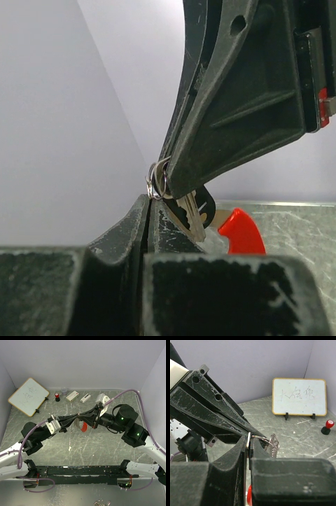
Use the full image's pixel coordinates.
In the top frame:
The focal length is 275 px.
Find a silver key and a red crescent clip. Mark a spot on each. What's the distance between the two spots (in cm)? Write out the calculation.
Silver key: pixel (194, 218), depth ≈ 14.5 cm
Red crescent clip: pixel (242, 232), depth ≈ 17.2 cm
Offset across the image ≈ 3.6 cm
Depth offset = 17.2 − 14.5 = 2.7 cm
Total distance = √(offset across the image² + depth offset²) = √(3.6² + 2.7²) = 4.5 cm
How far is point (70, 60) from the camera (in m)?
0.774
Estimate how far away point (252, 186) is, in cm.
83.3
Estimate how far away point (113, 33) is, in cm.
79.5
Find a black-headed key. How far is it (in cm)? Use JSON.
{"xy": [205, 204], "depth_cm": 15.0}
